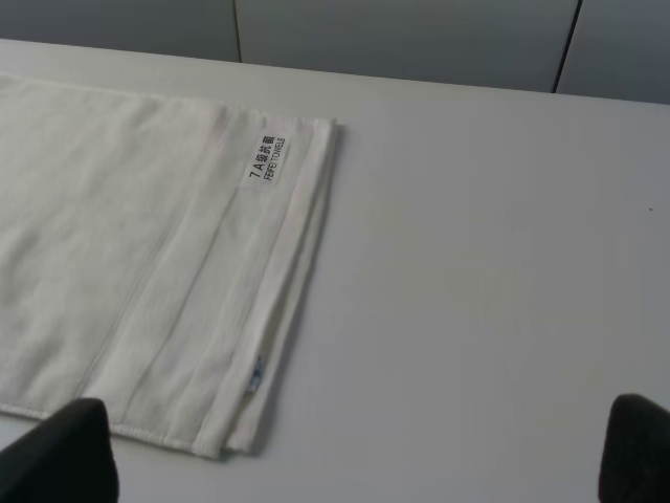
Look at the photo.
Taking depth into account, what's the distance between the spot at pixel column 369, row 31 and the spot at pixel column 302, row 285? Measure in metres. A rough figure will do. -> approx. 0.44 meters
Taking depth into account, what's the distance between the small dark-text label seen at column 266, row 160 and the spot at pixel column 369, row 281? Measure in metres. A rough figure will do. -> approx. 0.16 meters
Taking depth into account, what's the distance between the spot at pixel column 264, row 373 and the spot at pixel column 16, row 21? Measure in metres. A rough figure will do. -> approx. 0.68 meters
Taking depth into account, what's the distance between the spot at pixel column 560, row 62 and the spot at pixel column 266, row 250? Measure in metres. A rough figure will do. -> approx. 0.50 meters
